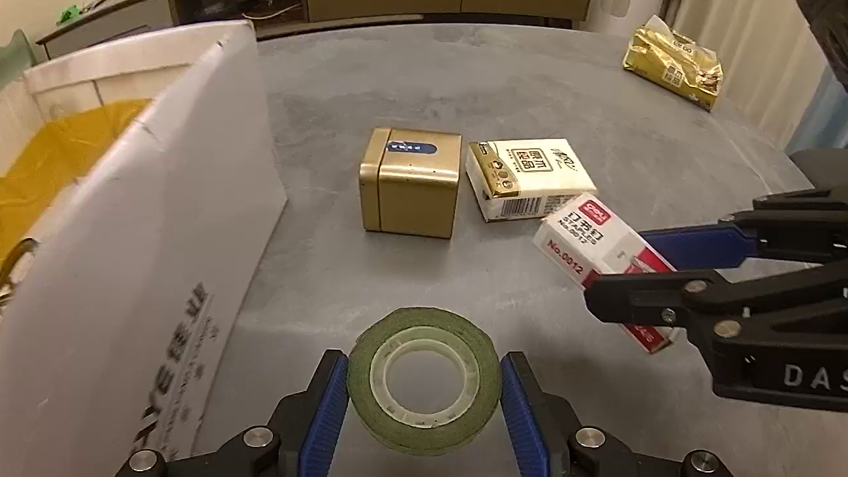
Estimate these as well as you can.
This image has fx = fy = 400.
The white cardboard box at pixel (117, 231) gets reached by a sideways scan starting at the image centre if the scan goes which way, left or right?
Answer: left
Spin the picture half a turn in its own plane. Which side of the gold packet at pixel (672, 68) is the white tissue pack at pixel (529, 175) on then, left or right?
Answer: right
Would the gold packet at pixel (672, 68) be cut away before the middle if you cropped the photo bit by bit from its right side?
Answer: yes
